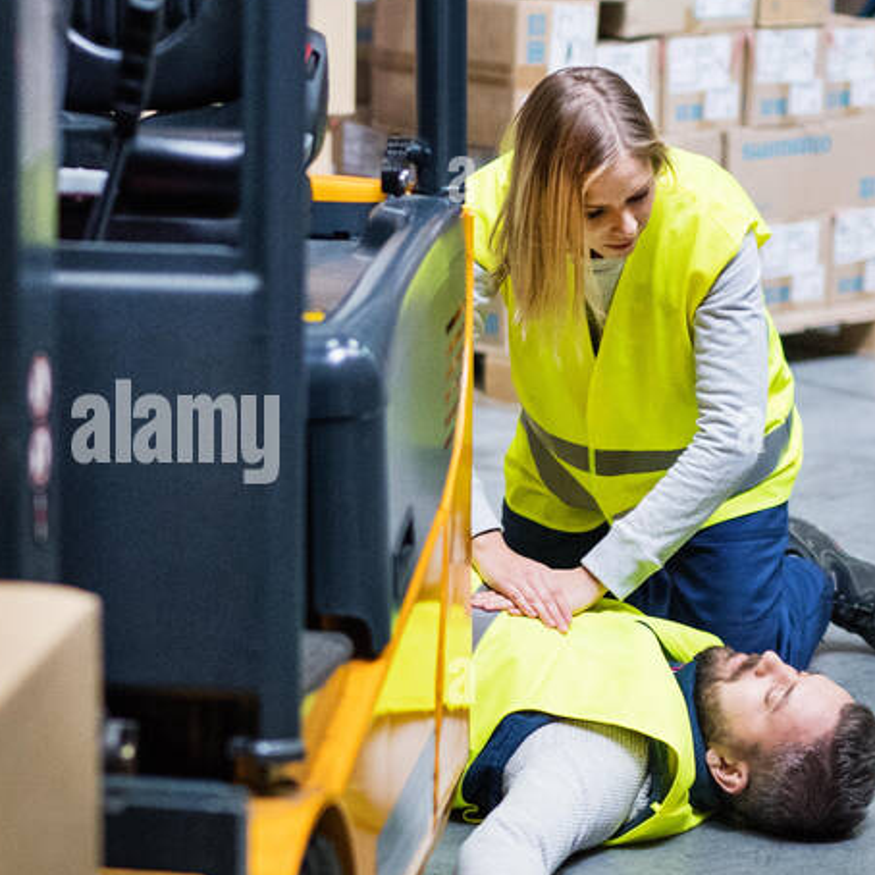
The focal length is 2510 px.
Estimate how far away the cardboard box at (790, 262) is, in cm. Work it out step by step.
Edge pixels: (795, 221), (795, 307)
True size ≈ 29.3 cm
Size in the image = 307 - 221 = 86 px
Depth = focal length · true size / size in the image = 2510 · 29.3 / 86 = 855.2 cm
